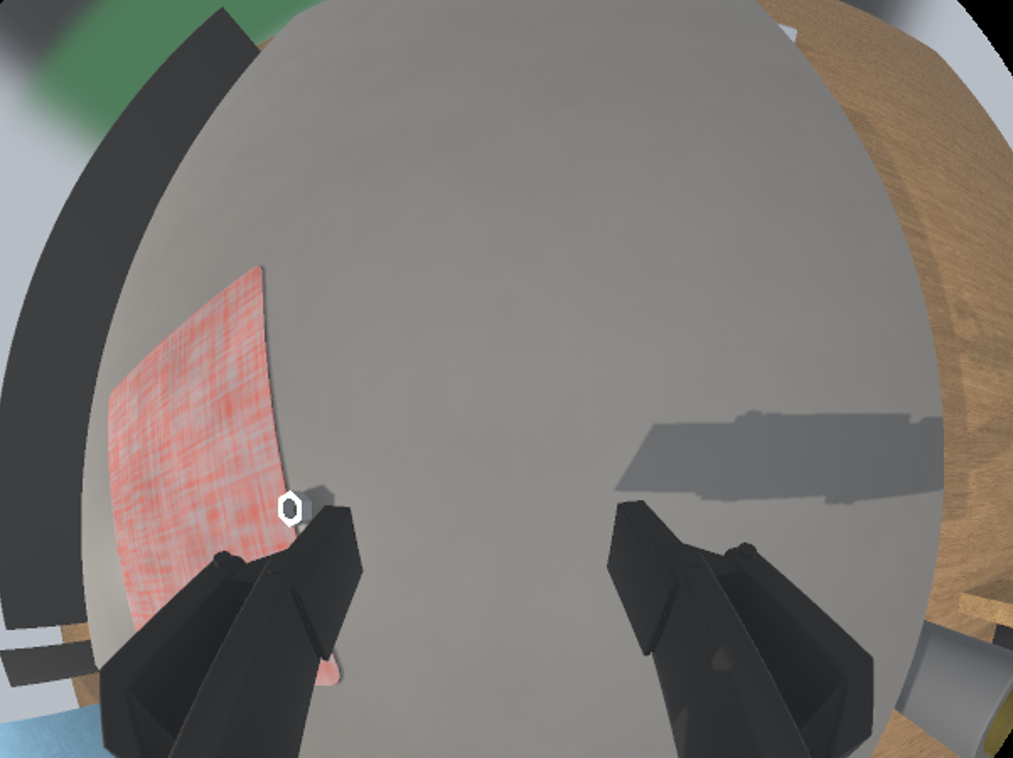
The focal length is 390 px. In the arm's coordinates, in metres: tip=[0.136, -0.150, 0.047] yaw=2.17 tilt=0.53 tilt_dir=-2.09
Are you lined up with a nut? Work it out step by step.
Nut: pixel (289, 507)
Spot straight below the gripper: (515, 523)
Error right in the image ≈ -0.116 m
Error up in the image ≈ 0.003 m
Image right, in the arm's axes = (cos(yaw), sin(yaw)) = (cos(2.17), sin(2.17)) = (-0.564, 0.826)
Image up, in the arm's axes = (-sin(yaw), cos(yaw)) = (-0.826, -0.564)
Move = error right × image right + error up × image up = -0.116 × (-0.564, 0.826) + 0.003 × (-0.826, -0.564) = (0.063, -0.098) m
Goal = tip + move = (0.136, -0.150) + (0.063, -0.098) = (0.199, -0.248) m
Length of the move = √(0.063² + (-0.098)²) = 0.117 m
Lined up (within 0.02 m)? 0.117 ≥ 0.02, so no
